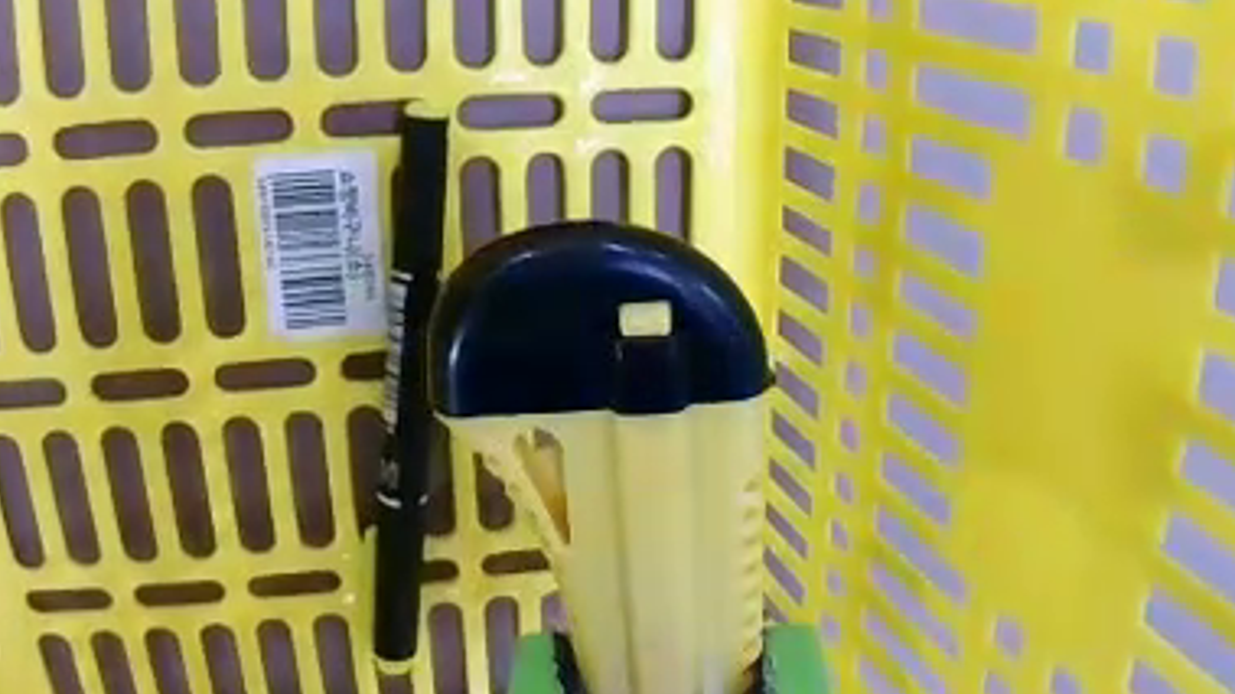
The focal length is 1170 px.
Input: Measured side to side, is the barcode sticker larger than 5 centimeters?
Output: no
Input: Where along the depth axis is the barcode sticker, counting from the camera? A rough figure will do.
Output: 24 centimeters
Input: Does the yellow utility knife or the slim black pen sit farther from the camera?
Output: the slim black pen
